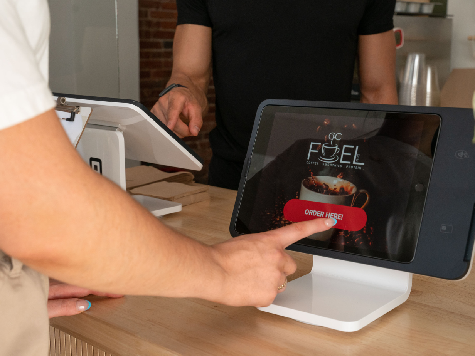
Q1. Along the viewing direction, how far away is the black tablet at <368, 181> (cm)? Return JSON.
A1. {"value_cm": 89.9}

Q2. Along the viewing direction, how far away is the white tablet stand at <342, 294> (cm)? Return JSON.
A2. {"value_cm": 88.7}

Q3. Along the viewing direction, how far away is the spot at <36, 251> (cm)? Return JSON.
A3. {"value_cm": 65.0}

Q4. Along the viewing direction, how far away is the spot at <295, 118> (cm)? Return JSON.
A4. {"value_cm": 97.5}

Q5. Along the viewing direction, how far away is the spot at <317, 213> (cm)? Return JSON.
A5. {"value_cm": 92.0}

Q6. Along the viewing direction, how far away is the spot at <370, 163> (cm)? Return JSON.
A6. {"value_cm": 90.5}

